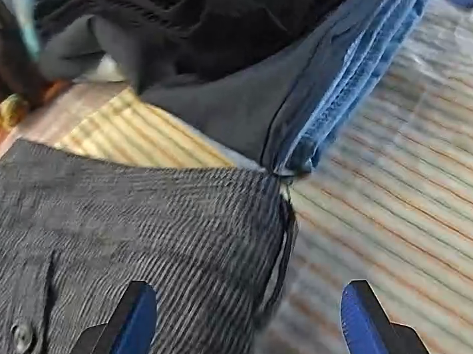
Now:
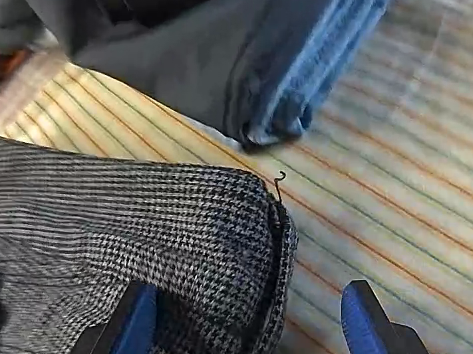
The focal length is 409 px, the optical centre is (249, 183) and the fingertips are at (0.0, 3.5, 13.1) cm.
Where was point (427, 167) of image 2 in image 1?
[406, 199]
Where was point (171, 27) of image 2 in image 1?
[225, 81]
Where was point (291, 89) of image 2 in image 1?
[306, 136]
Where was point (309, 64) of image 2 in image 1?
[320, 118]
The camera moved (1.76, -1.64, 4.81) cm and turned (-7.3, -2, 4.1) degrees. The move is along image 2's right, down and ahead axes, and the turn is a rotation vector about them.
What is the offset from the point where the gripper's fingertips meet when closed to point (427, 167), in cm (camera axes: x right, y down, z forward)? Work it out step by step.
Match in image 1: (406, 199)
Lens distortion: large, but it has little effect on this depth
With the camera's turn undone = (406, 199) rotated by (7.3, 2, -4.1) degrees = (422, 135)
Disparity in y = 135 - 167 = -32 px
Pixels from centre = 135 - 183 = -48 px
Depth = (focal length * move down - pixels from centre * move ahead) / disparity = (409 * (-1.64) - (-48) * 4.81) / (-32) = (-670.76 - (-230.88)) / (-32) = -439.88 / (-32) = 13.7 cm
Right of the camera: about 6.4 cm
Down from the camera: about -0.6 cm
From the fingertips = (right, down, depth) - fingertips = (6.4, -0.6, 13.7) - (0.0, 3.5, 13.1) = (6.4, -4.1, 0.6) cm
Is that point where the fingertips would close? no
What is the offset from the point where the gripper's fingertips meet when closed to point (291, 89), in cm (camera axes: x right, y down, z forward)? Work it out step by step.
Match in image 1: (306, 136)
Lens distortion: small
With the camera's turn undone = (306, 136) rotated by (7.3, 2, -4.1) degrees = (317, 77)
Disparity in x = 317 - 291 = 26 px
Pixels from centre = 317 - 249 = 68 px
Depth = (focal length * move right - pixels from centre * move ahead) / disparity = (409 * 1.76 - 68 * 4.81) / 26 = (719.84 - 327.08) / 26 = 392.76 / 26 = 15.1 cm
Right of the camera = (x - centre x) * depth / focal length = (291 - 249) * 15.1 / 409 = 1.6 cm
Down from the camera = (y - centre y) * depth / focal length = (89 - 183) * 15.1 / 409 = -3.5 cm
From the fingertips = (right, down, depth) - fingertips = (1.6, -3.5, 15.1) - (0.0, 3.5, 13.1) = (1.6, -7.0, 2.0) cm
Is that point where the fingertips would close? no
